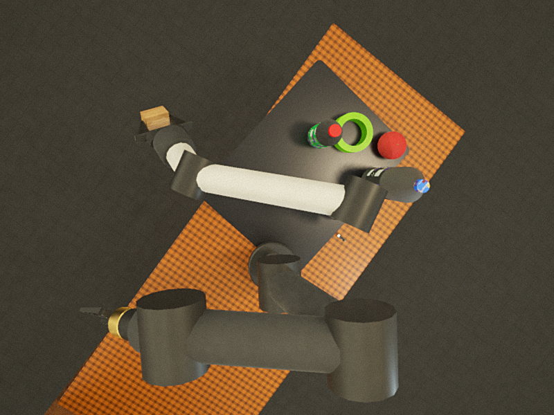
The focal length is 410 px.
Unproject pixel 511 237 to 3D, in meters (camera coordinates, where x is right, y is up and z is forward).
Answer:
(1.186, -0.152, 2.073)

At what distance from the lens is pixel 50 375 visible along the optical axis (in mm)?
1887

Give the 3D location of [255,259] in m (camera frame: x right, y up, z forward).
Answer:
(-0.060, -0.149, 1.168)

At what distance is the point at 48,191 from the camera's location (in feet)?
5.951

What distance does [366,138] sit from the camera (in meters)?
1.158

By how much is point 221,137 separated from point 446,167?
1097mm

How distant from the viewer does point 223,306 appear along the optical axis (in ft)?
3.955

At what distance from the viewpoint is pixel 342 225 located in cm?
122.3

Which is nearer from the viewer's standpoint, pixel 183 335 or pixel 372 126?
pixel 183 335

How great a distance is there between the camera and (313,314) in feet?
2.374

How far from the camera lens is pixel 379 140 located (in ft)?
3.847

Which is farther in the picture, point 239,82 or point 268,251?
point 239,82

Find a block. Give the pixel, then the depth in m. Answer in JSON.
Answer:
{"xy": [156, 117], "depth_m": 0.865}

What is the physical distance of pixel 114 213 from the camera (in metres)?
1.853

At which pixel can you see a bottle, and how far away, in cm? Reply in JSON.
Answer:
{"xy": [399, 182], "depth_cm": 96.6}

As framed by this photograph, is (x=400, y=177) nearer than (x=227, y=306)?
Yes

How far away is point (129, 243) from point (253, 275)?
0.929 m

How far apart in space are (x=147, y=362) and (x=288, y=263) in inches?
16.62

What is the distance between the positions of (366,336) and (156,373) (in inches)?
12.51
